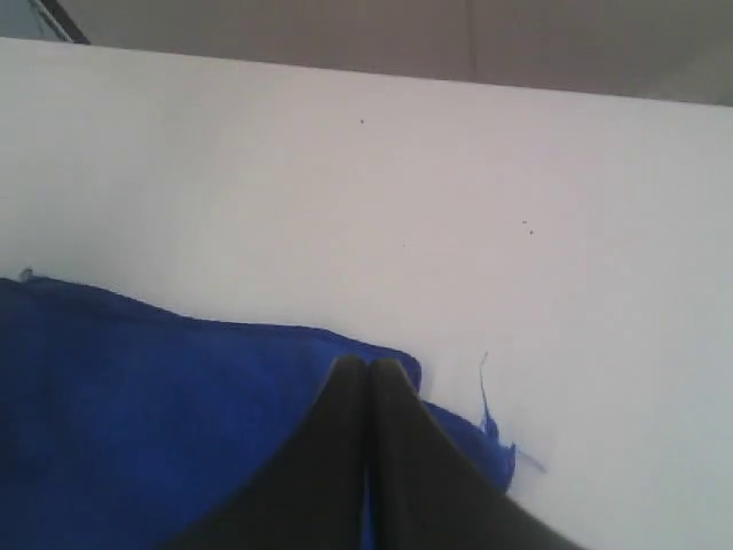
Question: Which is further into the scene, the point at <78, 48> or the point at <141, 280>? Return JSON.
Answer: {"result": "point at <78, 48>"}

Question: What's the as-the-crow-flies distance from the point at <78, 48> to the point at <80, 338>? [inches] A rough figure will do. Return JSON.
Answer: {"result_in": 10}

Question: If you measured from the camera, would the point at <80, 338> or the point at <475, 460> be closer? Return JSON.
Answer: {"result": "point at <475, 460>"}

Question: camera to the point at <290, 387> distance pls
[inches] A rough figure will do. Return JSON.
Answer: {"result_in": 10}

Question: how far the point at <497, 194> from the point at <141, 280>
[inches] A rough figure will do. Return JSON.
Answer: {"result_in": 8}

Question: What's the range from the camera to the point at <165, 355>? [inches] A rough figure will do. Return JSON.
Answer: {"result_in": 11}

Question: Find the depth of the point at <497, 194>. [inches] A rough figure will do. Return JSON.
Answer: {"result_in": 11}

